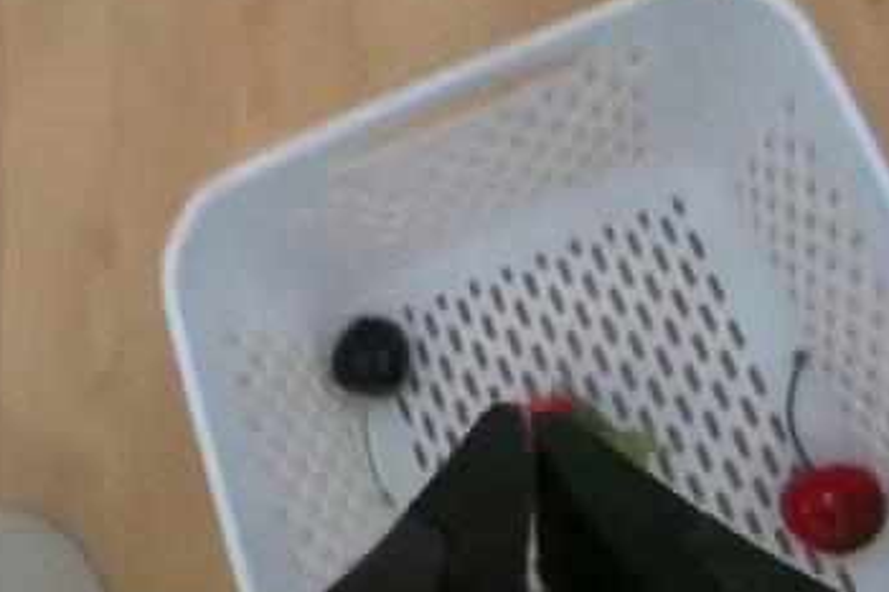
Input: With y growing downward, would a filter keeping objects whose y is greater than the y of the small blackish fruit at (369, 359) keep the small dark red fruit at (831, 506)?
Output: yes
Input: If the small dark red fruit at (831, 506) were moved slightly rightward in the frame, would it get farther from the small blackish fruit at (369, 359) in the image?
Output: yes
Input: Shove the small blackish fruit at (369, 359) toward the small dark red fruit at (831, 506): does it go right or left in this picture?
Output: right
